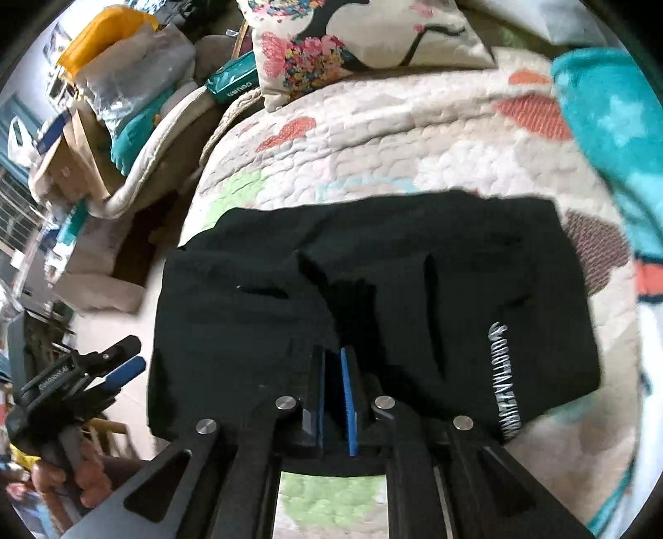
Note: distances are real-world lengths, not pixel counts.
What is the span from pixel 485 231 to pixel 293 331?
0.461 feet

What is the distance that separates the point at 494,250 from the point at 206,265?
0.226 meters

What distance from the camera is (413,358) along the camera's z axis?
0.131 meters

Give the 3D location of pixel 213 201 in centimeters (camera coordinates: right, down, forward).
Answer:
(-15.9, -11.6, 31.3)

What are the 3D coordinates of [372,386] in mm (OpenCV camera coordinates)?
(16, 37, 88)

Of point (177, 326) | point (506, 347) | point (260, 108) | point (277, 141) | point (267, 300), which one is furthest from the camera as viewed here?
point (260, 108)

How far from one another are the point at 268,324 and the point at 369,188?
0.146 m

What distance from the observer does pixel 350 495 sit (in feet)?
0.402

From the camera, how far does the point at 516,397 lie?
0.340 feet

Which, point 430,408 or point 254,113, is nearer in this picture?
point 430,408

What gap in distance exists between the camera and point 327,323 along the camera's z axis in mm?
143

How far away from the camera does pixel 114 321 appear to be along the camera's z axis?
103.1 cm

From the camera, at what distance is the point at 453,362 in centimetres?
12.7

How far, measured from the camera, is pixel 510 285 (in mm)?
128

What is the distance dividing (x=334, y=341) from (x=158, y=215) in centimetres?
128.9

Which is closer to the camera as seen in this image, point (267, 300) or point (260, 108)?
point (267, 300)

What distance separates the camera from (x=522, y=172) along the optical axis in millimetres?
156

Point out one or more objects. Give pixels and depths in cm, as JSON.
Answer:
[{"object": "black pants", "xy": [373, 307], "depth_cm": 14.4}]
